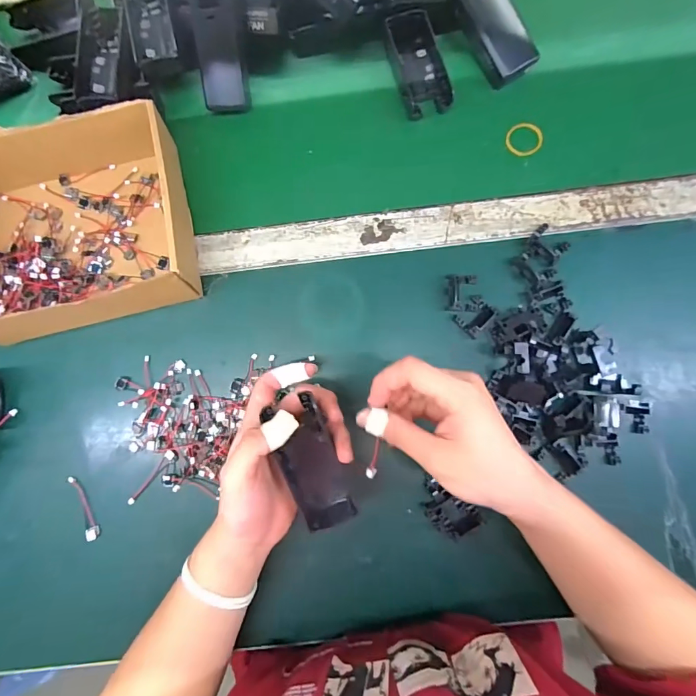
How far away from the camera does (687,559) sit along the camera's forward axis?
40.9cm

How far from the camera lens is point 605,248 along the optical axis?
42.0 cm

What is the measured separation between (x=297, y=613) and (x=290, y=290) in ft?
0.970

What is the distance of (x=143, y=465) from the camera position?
1.294ft

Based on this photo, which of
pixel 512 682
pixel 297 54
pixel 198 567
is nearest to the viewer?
pixel 512 682

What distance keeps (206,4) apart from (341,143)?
17.4 cm

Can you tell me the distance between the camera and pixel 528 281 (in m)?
0.417

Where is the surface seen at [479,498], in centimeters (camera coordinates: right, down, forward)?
(8.3, 9.6, 28.6)

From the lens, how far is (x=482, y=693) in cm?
29.0

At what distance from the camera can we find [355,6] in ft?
1.289

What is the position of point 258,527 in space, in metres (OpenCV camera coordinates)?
(-0.069, 0.132, 0.313)

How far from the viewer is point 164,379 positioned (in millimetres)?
400

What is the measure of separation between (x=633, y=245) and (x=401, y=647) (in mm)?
414

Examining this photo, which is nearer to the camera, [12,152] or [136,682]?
[136,682]

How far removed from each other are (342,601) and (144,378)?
27.8 cm

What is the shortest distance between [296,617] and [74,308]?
33.2 cm

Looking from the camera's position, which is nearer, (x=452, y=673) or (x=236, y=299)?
(x=452, y=673)

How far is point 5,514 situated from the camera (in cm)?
39.9

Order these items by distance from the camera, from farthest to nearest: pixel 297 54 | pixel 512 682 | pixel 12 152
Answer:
pixel 297 54
pixel 12 152
pixel 512 682

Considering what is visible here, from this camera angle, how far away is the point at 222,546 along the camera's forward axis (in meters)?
0.309

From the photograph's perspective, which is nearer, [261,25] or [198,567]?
[198,567]

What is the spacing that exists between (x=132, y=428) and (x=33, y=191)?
0.887ft

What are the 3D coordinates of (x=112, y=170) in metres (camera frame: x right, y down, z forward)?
(-0.251, -0.189, 0.415)
